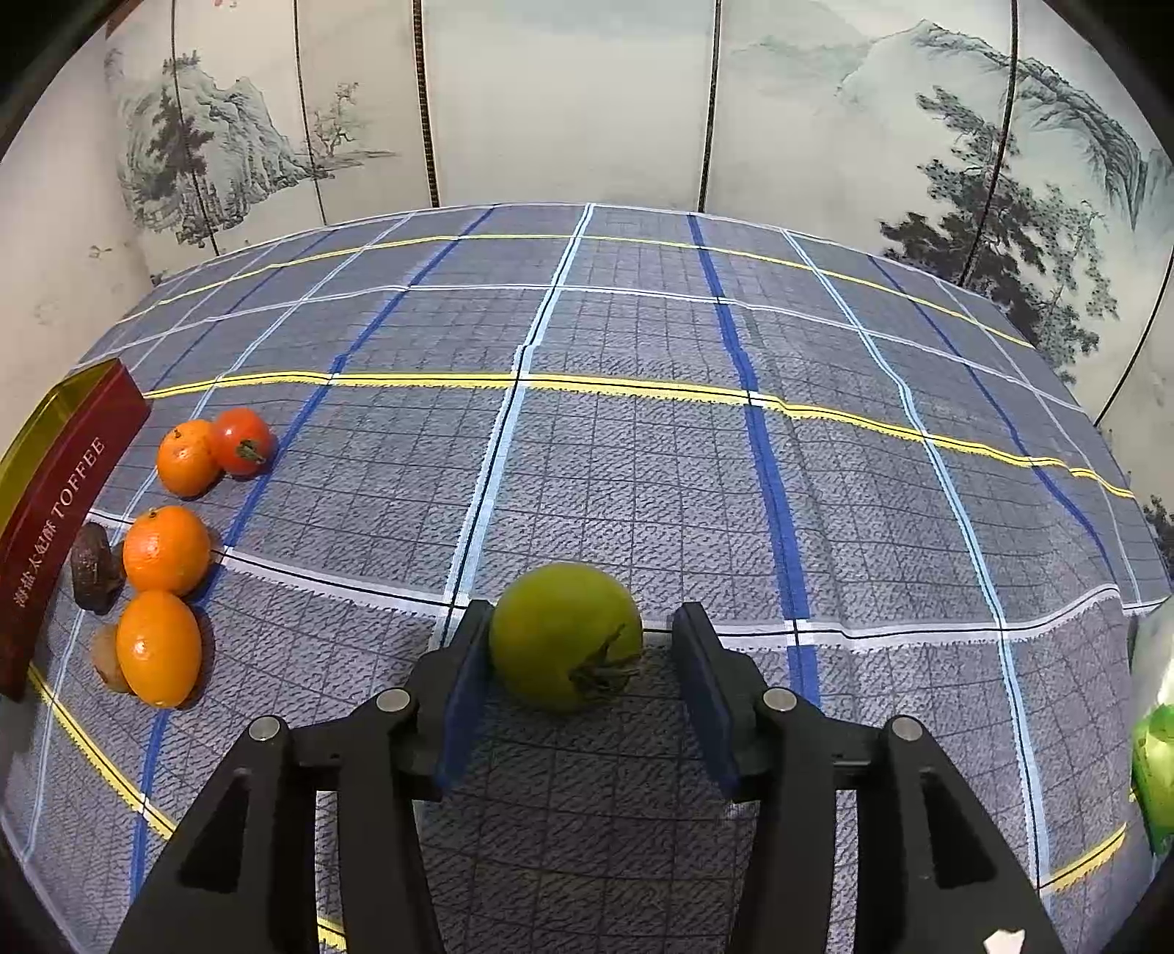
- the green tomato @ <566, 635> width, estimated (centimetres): 3.8
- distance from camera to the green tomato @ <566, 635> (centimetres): 9.7
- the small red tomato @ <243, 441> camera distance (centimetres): 15.0
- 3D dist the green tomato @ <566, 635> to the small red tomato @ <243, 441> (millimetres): 159
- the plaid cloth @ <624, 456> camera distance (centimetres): 17.1
